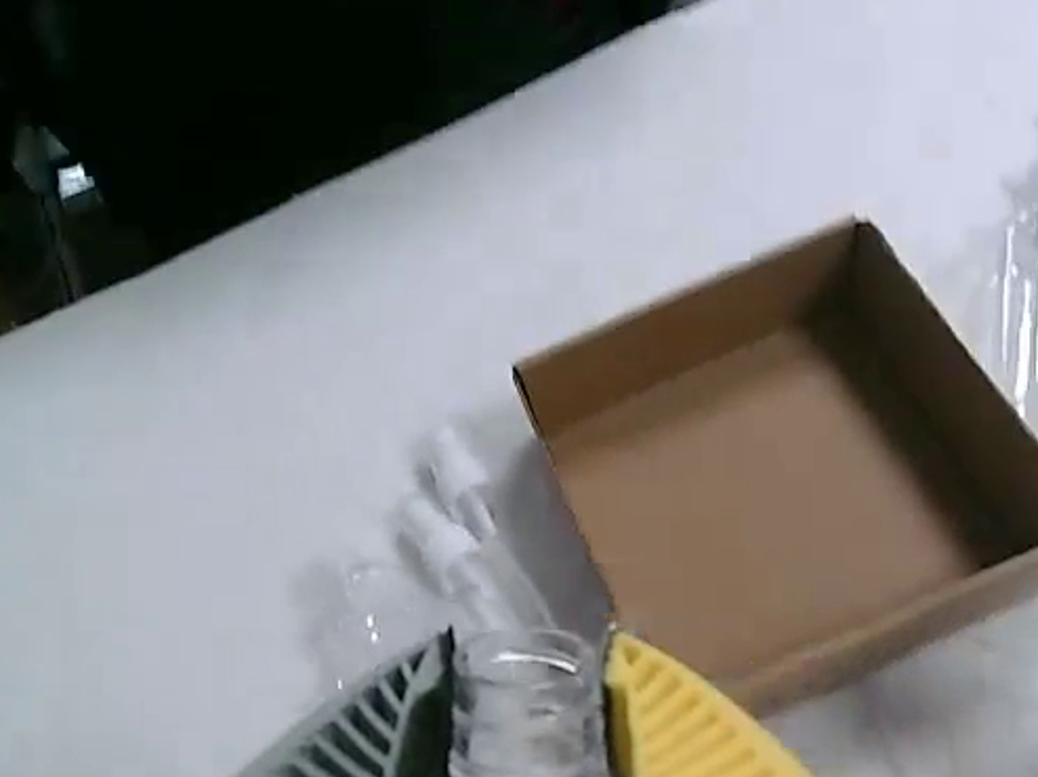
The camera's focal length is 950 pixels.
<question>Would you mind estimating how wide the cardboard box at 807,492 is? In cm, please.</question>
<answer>15.8 centimeters</answer>
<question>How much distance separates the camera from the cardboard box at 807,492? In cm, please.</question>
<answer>37.7 centimeters</answer>
